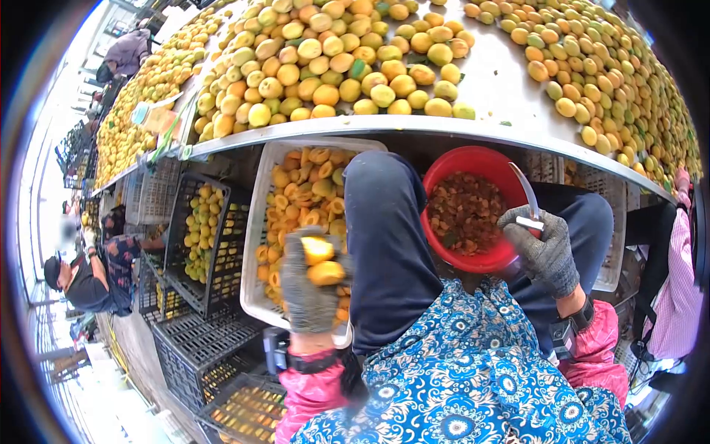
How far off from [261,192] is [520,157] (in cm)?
88.6

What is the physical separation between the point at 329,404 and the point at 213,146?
0.553m

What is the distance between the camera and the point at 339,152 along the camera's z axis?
55.4 cm

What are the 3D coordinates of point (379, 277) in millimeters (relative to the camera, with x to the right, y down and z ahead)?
(23, 61, 335)

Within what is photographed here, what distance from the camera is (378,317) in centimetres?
35.9

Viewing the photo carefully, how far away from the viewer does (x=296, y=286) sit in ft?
0.806

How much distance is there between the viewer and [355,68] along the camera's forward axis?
333 millimetres

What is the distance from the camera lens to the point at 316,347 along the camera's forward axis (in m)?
0.269

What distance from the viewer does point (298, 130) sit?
35.8cm

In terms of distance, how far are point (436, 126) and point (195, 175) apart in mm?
781

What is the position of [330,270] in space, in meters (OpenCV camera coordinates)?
(-0.041, 0.042, 0.276)

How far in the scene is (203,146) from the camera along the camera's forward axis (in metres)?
0.415

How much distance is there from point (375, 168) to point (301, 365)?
290 mm

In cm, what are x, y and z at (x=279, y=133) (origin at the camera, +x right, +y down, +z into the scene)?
(-15.4, -18.8, 36.6)

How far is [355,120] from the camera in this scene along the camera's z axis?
338 millimetres

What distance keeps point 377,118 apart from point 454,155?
26.1 centimetres

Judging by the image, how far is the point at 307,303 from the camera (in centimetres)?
24.9

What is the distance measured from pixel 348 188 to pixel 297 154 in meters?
0.369

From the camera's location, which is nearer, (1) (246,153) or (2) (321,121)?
(2) (321,121)
